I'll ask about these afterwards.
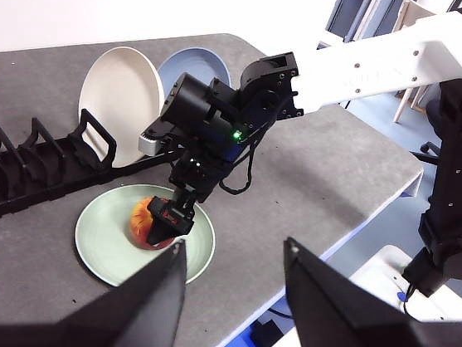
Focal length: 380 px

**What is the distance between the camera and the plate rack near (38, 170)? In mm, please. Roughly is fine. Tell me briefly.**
I'd say 596mm.

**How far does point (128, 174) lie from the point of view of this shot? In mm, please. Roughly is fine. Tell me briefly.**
672mm from the camera.

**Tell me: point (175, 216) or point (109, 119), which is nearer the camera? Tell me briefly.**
Point (175, 216) is closest.

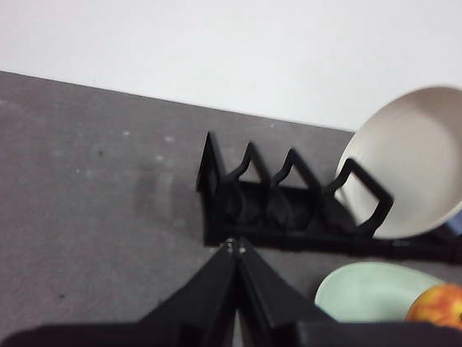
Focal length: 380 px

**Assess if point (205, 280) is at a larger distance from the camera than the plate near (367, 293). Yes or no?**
No.

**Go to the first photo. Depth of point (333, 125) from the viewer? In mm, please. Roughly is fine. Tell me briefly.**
1023mm, roughly.

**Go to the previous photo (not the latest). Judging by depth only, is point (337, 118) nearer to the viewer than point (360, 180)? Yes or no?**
No.

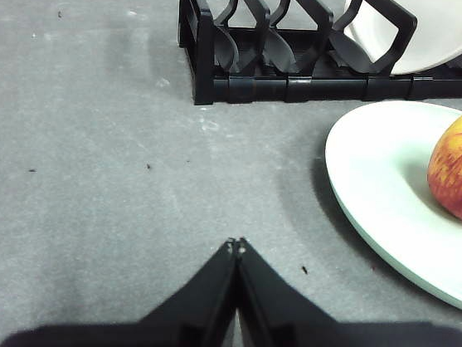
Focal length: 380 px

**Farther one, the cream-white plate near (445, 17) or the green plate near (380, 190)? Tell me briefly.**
Looks like the cream-white plate.

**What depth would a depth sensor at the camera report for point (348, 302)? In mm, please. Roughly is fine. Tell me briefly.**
207mm from the camera.

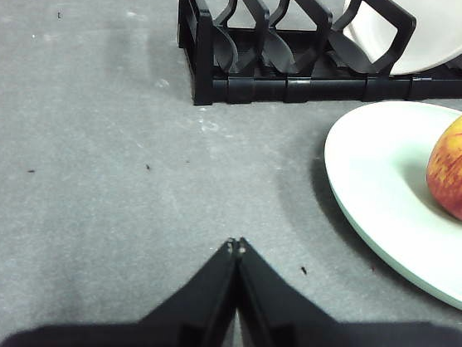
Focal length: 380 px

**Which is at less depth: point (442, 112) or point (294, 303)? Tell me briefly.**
The nearer one is point (294, 303).

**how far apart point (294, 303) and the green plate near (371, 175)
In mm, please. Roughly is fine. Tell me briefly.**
It's about 218mm.

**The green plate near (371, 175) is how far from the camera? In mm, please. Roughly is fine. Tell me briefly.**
The depth is 282mm.

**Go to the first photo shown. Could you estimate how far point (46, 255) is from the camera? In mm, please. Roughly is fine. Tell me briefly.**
It's roughly 516mm from the lens.

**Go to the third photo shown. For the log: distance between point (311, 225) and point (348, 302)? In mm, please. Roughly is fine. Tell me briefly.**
Close to 54mm.

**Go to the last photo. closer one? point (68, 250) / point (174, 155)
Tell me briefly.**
Point (68, 250) is closer to the camera.

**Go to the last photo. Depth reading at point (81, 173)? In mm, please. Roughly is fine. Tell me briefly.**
Point (81, 173) sits about 252mm away.

